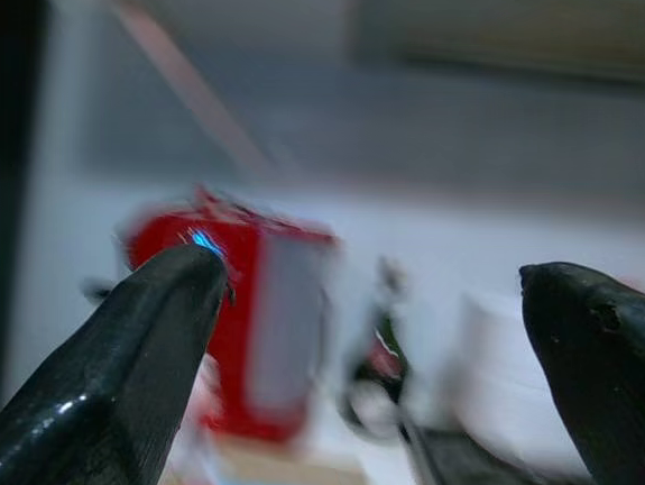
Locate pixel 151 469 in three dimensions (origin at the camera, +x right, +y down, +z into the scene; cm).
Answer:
(-2.6, 3.5, 7.2)

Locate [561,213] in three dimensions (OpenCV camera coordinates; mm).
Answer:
(408, -49, 763)

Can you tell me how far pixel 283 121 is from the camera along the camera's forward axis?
2.577 ft

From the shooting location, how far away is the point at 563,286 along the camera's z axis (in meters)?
0.084

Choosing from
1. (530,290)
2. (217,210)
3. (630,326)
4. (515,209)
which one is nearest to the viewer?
(630,326)

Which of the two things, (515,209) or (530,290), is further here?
(515,209)

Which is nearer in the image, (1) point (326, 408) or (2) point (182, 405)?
(2) point (182, 405)

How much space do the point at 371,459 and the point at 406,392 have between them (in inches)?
4.64

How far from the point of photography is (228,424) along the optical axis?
0.515 meters

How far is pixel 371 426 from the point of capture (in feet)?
2.004

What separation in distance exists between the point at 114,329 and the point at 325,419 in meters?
0.620

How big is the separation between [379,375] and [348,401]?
55mm

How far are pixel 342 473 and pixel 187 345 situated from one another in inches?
19.50

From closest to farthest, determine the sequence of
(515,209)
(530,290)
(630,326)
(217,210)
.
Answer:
1. (630,326)
2. (530,290)
3. (217,210)
4. (515,209)

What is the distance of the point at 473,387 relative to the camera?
1.661 ft

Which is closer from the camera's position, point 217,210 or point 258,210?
point 217,210

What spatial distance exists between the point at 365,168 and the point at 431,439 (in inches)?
16.96

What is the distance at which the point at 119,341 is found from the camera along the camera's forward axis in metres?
0.063

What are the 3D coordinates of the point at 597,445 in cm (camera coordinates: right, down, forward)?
(4.4, 3.3, 7.3)

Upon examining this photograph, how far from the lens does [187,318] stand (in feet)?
0.266

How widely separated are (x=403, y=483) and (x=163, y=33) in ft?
2.514

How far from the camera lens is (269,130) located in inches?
30.86

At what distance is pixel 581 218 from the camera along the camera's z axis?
763 millimetres
